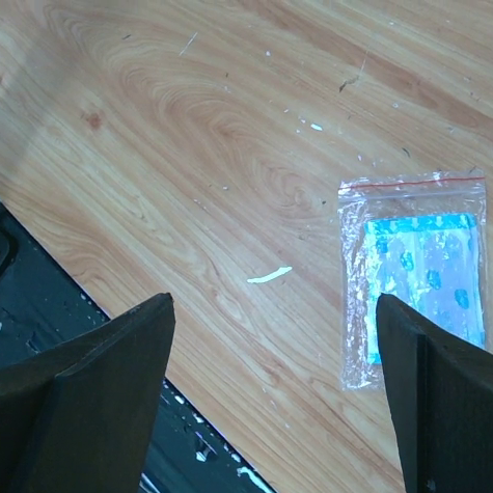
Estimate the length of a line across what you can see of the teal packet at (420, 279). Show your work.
Real span ≈ 8.2 cm
Opposite edges: (344, 281), (482, 279)
Span in the image = √((482 − 344)² + (281 − 279)²) = 138 px
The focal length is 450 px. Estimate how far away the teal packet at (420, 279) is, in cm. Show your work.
Distance = focal length × real span / span in the image = 450 × 8.2 / 138 = 26.7 cm
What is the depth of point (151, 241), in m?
0.345
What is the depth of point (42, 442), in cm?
7.0
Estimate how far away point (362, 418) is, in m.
0.278
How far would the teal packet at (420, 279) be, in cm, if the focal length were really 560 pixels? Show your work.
Distance = focal length × real span / span in the image = 560 × 8.2 / 138 = 33.3 cm
